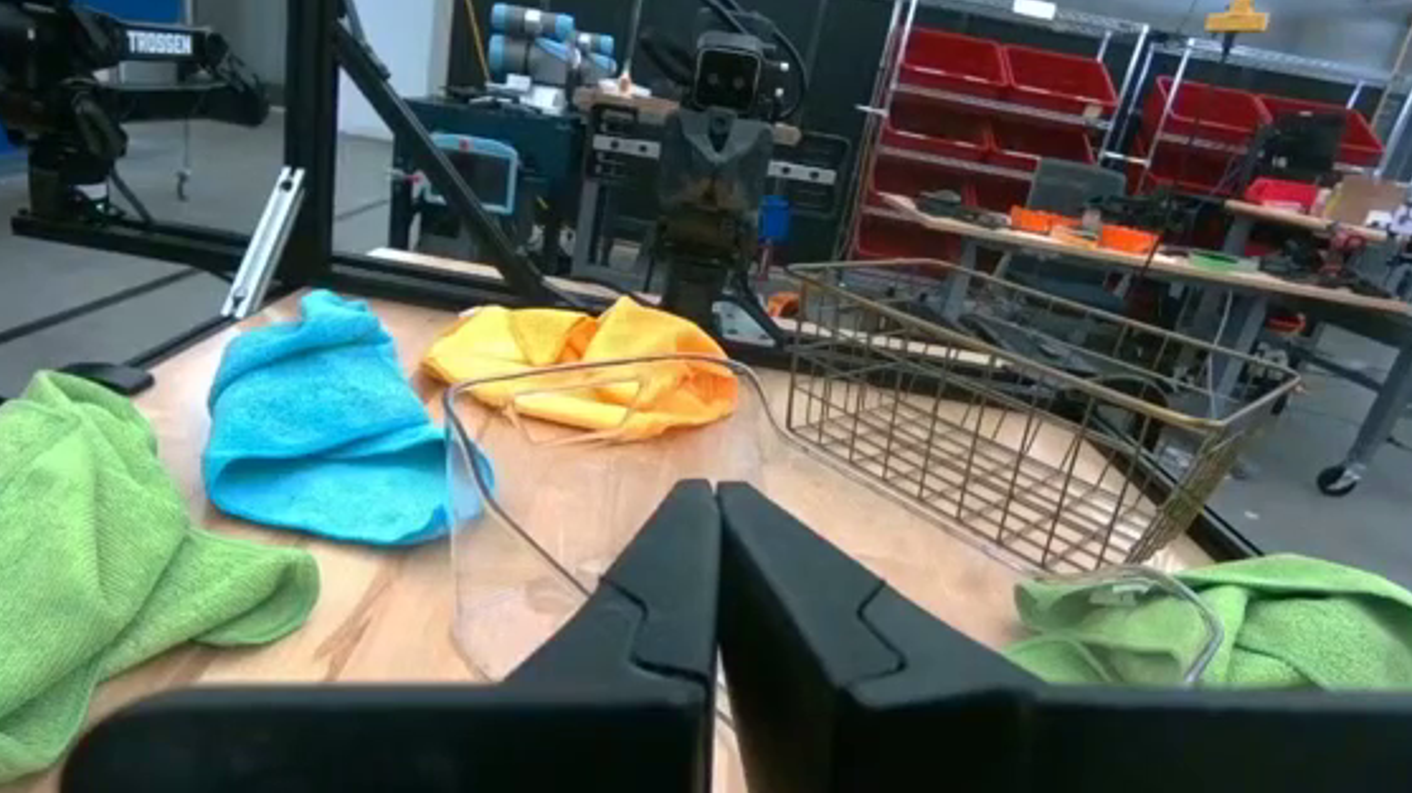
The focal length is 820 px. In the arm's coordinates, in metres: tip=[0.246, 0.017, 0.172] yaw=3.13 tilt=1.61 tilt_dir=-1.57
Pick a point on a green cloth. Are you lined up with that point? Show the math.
Green cloth: pixel (54, 571)
Where the gripper would land, going straight down: below the image
Error right in the image: about -0.202 m
Error up in the image: about 0.154 m
Image right, in the arm's axes = (cos(yaw), sin(yaw)) = (cos(3.13), sin(3.13)) = (-1.000, 0.012)
Image up, in the arm's axes = (-sin(yaw), cos(yaw)) = (-0.012, -1.000)
Move = error right * image right + error up * image up = -0.202 * (-1.000, 0.012) + 0.154 * (-0.012, -1.000) = (0.200, -0.156) m
Goal = tip + move = (0.246, 0.017) + (0.200, -0.156) = (0.446, -0.139) m
Length of the move = sqrt(0.200^2 + (-0.156)^2) = 0.254 m
Lined up (within 0.02 m)? 0.254 >= 0.02, so no
